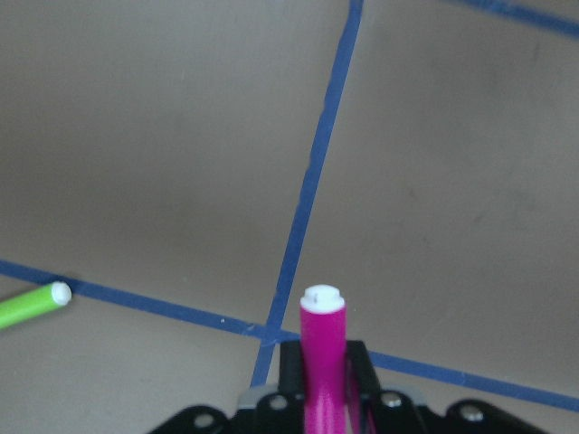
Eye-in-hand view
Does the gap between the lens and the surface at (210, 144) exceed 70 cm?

no

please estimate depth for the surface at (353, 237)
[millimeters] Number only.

278

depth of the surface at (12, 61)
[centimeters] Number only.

26.3

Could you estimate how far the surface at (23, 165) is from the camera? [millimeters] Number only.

270

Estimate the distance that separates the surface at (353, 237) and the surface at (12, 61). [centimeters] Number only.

24.5

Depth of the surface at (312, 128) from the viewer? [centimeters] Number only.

27.0

